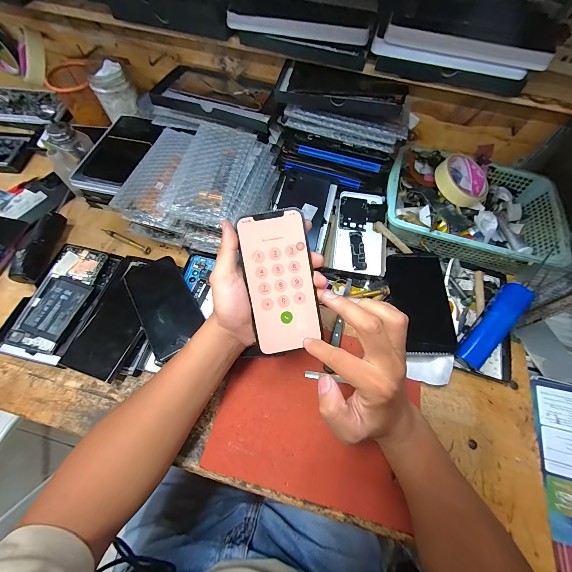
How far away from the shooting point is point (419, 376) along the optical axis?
1.193ft

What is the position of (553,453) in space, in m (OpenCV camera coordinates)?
(0.340, 0.213, 0.339)

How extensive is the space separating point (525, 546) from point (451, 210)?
17.10 inches

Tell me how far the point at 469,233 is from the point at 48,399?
0.640m

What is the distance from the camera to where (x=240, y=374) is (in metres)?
0.363

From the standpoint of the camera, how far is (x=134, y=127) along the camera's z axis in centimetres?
54.4

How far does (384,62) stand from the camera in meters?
0.332

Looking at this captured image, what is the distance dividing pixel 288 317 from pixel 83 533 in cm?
27.3

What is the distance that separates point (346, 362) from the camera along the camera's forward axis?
9.52 inches

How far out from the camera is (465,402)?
0.361m

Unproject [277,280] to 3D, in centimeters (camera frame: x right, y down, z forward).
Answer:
(-1.0, -0.6, 30.0)

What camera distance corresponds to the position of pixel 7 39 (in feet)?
1.616

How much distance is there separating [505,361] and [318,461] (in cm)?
29.7

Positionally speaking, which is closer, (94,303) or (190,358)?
(190,358)

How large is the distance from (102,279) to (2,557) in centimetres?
30.6

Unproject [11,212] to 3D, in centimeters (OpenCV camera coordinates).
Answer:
(-47.2, -12.6, 45.9)

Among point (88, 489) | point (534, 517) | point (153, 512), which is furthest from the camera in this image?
point (153, 512)

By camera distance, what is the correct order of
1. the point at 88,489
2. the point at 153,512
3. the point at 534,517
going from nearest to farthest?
the point at 88,489 → the point at 534,517 → the point at 153,512

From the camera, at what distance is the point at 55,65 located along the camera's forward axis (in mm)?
492

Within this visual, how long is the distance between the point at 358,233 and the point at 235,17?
33.0cm

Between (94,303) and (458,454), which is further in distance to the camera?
(94,303)

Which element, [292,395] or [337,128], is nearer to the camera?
[292,395]

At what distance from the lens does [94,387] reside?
13.67 inches
